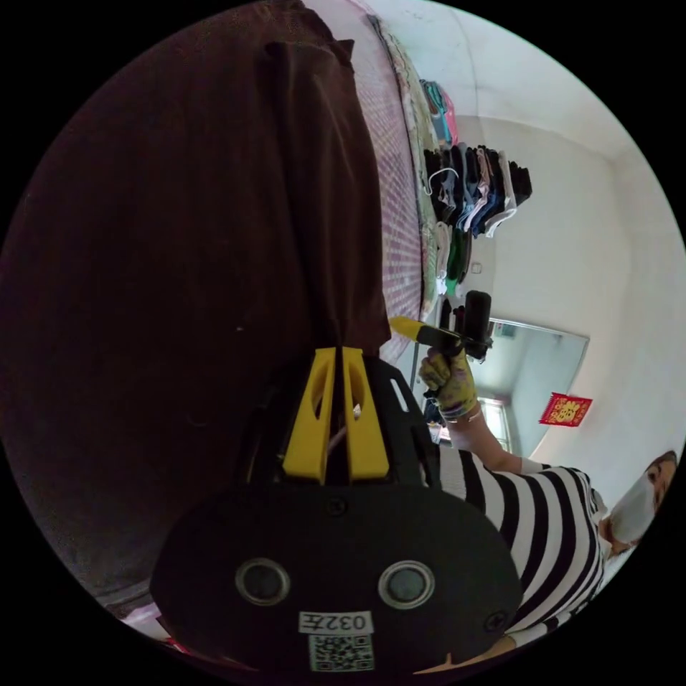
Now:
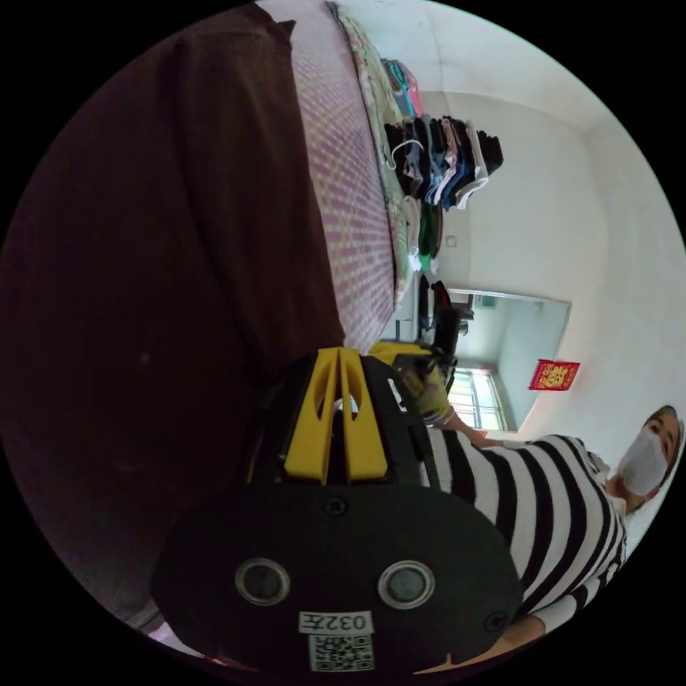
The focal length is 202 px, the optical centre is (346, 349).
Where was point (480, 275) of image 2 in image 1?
[501, 304]
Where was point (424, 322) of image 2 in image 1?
hidden
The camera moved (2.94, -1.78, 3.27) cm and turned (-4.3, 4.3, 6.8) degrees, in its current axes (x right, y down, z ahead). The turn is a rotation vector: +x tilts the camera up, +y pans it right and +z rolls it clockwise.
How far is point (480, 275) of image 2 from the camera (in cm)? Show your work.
Same point in image 1: (501, 304)
Lens distortion: too large to triangulate
Depth ≈ 177.0 cm
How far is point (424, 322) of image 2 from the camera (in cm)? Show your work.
Same point in image 1: hidden, so can't triangulate
Depth ≈ 181.5 cm
